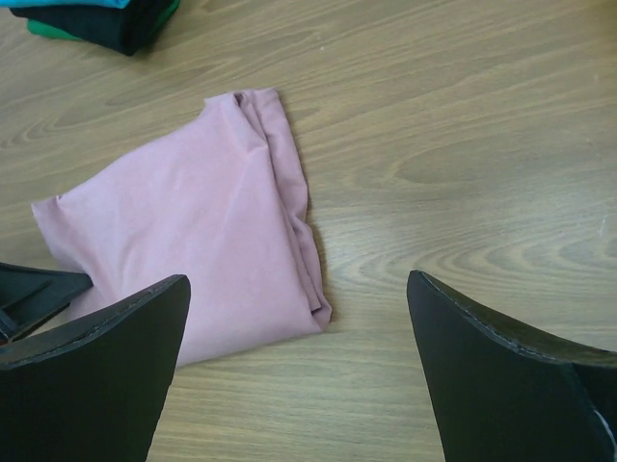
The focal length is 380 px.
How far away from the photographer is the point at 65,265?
1.266 ft

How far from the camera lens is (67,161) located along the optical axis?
449 millimetres

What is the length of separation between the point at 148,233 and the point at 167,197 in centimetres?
3.8

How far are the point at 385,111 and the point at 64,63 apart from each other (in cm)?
43.3

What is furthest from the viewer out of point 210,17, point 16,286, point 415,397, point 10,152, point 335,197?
point 10,152

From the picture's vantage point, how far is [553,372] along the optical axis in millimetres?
60

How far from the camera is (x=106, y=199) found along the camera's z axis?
0.369 m

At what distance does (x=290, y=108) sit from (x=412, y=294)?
22.8 centimetres

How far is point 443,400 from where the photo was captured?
0.365 ft

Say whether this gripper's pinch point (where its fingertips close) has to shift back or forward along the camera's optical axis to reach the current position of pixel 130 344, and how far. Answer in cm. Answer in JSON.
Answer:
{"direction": "back", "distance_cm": 4.8}

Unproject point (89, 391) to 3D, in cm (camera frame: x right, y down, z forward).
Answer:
(-4.9, 3.5, 8.3)

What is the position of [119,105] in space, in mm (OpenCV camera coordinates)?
(-214, -144, 422)

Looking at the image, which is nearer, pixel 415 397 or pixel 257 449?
pixel 415 397

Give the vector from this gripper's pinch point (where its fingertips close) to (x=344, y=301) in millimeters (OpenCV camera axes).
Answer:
(31, 31, 135)

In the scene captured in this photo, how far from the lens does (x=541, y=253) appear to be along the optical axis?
0.233 m

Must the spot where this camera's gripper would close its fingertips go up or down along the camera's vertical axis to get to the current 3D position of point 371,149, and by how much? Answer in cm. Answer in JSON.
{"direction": "up", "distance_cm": 8.3}

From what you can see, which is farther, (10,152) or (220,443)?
(10,152)

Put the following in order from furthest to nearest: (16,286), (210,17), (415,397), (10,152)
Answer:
(10,152) → (210,17) → (16,286) → (415,397)

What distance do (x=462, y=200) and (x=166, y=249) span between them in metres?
0.248

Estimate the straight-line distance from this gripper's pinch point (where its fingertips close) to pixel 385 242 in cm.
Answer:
14.1

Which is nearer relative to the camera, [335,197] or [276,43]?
[335,197]

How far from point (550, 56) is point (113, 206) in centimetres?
37.7

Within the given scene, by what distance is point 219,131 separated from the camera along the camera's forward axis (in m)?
0.331

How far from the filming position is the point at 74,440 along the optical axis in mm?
78

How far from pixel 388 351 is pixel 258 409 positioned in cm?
11.8

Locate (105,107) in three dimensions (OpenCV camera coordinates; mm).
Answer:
(-234, -145, 431)

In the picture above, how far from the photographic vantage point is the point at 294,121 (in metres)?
0.322
